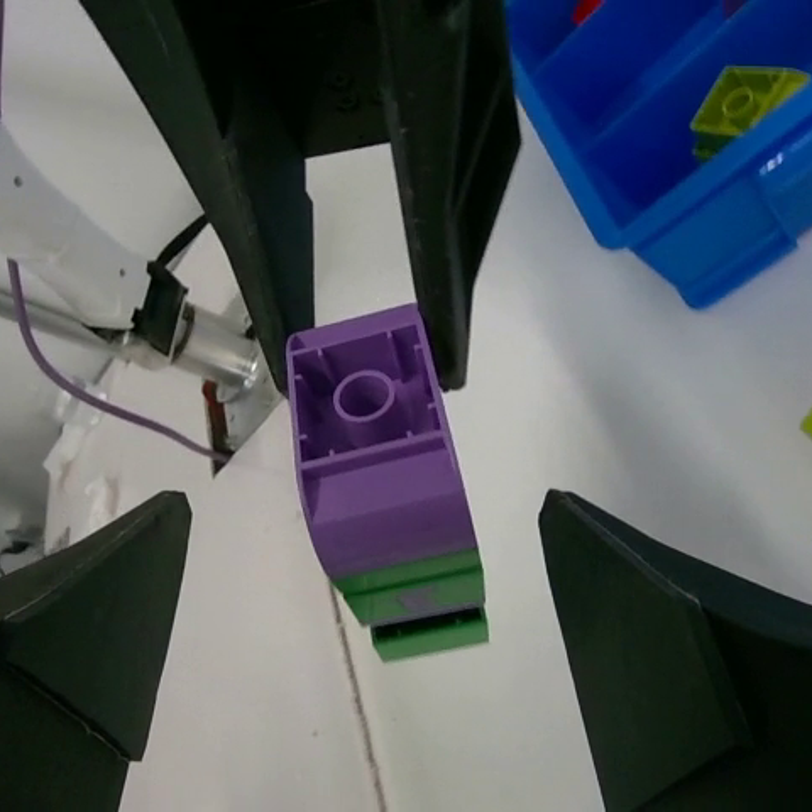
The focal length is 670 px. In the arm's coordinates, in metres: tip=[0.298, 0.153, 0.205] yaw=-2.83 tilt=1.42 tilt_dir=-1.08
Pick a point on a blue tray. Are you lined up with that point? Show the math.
Blue tray: pixel (613, 88)
Going straight down, the gripper lands at: (363, 511)
Error right in the picture ≈ 0.007 m
Error up in the picture ≈ 0.323 m
Picture right, in the arm's axes = (cos(yaw), sin(yaw)) = (cos(-2.83), sin(-2.83)) = (-0.952, -0.307)
Picture up, in the arm's axes = (-sin(yaw), cos(yaw)) = (0.307, -0.952)
Move = error right × picture right + error up × picture up = 0.007 × (-0.952, -0.307) + 0.323 × (0.307, -0.952) = (0.092, -0.310) m
New position = tip + move = (0.298, 0.153) + (0.092, -0.310) = (0.390, -0.157) m
Length of the move = √(0.092² + (-0.310)²) = 0.323 m
Lined up (within 0.02 m)? 0.323 ≥ 0.02, so no
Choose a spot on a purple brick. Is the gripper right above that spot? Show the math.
Purple brick: pixel (376, 464)
Going straight down, the gripper lands at: (363, 511)
Error right in the picture ≈ 0.015 m
Error up in the picture ≈ 0.005 m
Picture right, in the arm's axes = (cos(yaw), sin(yaw)) = (cos(-2.83), sin(-2.83)) = (-0.952, -0.307)
Picture up, in the arm's axes = (-sin(yaw), cos(yaw)) = (0.307, -0.952)
Move = error right × picture right + error up × picture up = 0.015 × (-0.952, -0.307) + 0.005 × (0.307, -0.952) = (-0.013, -0.009) m
New position = tip + move = (0.298, 0.153) + (-0.013, -0.009) = (0.285, 0.144) m
Length of the move = √((-0.013)² + (-0.009)²) = 0.016 m
Lined up (within 0.02 m)? 0.016 < 0.02, so yes
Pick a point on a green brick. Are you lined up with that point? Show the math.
Green brick: pixel (459, 630)
Going straight down, the gripper lands at: (363, 511)
Error right in the picture ≈ -0.001 m
Error up in the picture ≈ -0.022 m
Picture right, in the arm's axes = (cos(yaw), sin(yaw)) = (cos(-2.83), sin(-2.83)) = (-0.952, -0.307)
Picture up, in the arm's axes = (-sin(yaw), cos(yaw)) = (0.307, -0.952)
Move = error right × picture right + error up × picture up = -0.001 × (-0.952, -0.307) + (-0.022) × (0.307, -0.952) = (-0.006, 0.021) m
New position = tip + move = (0.298, 0.153) + (-0.006, 0.021) = (0.292, 0.174) m
Length of the move = √((-0.006)² + 0.021²) = 0.022 m
Lined up (within 0.02 m)? 0.022 ≥ 0.02, so no
